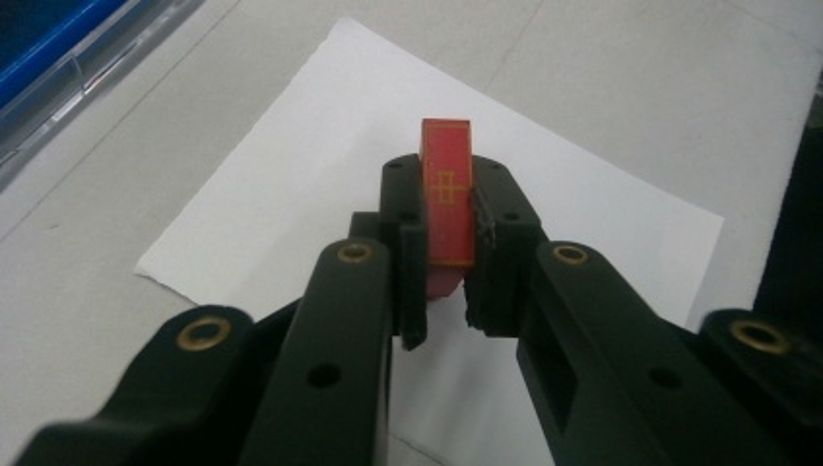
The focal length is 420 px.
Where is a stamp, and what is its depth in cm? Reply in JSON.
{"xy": [449, 199], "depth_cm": 10.1}
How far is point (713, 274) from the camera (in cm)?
13.5
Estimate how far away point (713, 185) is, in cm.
14.5
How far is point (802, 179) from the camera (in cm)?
14.9
